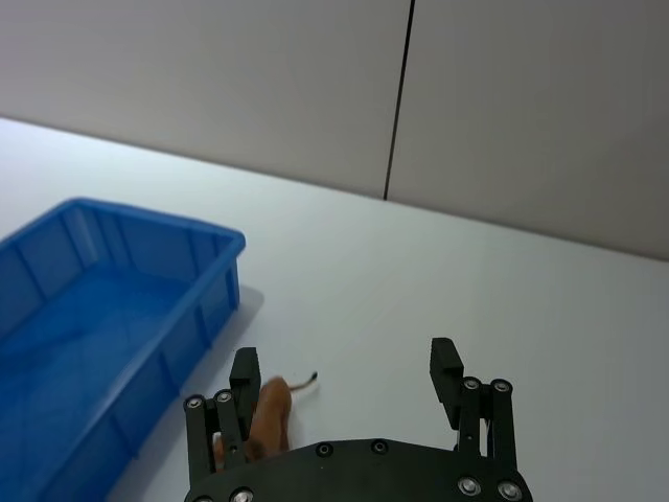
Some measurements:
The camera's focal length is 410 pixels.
quick check: the spot at pixel x=226, y=198 or the spot at pixel x=361, y=352 closer to cam? Answer: the spot at pixel x=361, y=352
quick check: the spot at pixel x=377, y=233 or the spot at pixel x=79, y=161 closer to cam? Answer: the spot at pixel x=377, y=233
quick check: the spot at pixel x=262, y=364 or the spot at pixel x=600, y=163 closer to cam? Answer: the spot at pixel x=262, y=364
